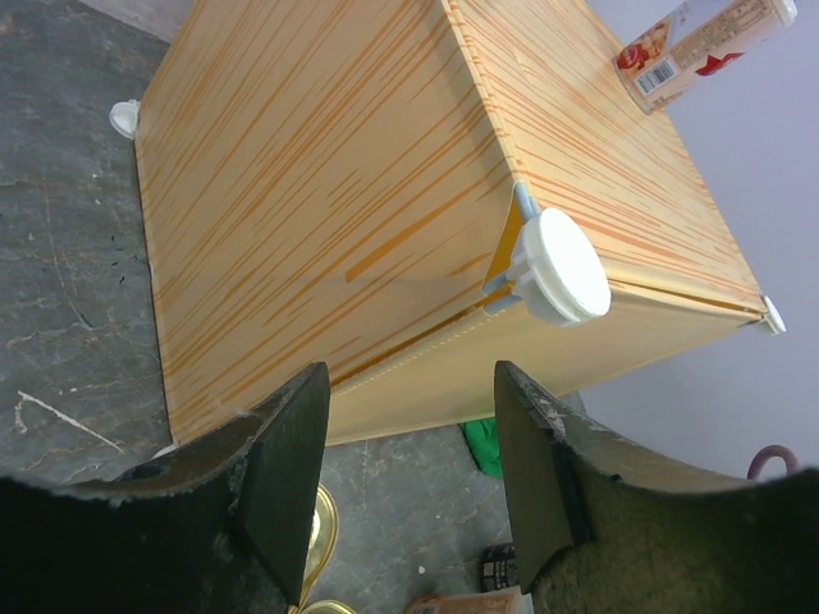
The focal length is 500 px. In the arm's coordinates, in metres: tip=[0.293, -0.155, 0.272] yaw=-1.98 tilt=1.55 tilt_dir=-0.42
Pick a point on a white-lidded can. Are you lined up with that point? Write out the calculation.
White-lidded can: at (704, 35)
Going straight down, the gripper lands at: (115, 534)
Gap right in the picture ≈ 0.206 m
Gap up in the picture ≈ 0.342 m
Picture right, in the arm's axes = (cos(yaw), sin(yaw)) = (cos(-1.98), sin(-1.98)) = (-0.398, -0.917)
Picture up, in the arm's axes = (-sin(yaw), cos(yaw)) = (0.917, -0.398)
Move = gap right × picture right + gap up × picture up = 0.206 × (-0.398, -0.917) + 0.342 × (0.917, -0.398) = (0.232, -0.325) m
New position = tip + move = (0.293, -0.155) + (0.232, -0.325) = (0.525, -0.480) m
Distance to move = √(0.232² + (-0.325)²) = 0.399 m
Lined up (within 0.02 m)? 0.399 ≥ 0.02, so no
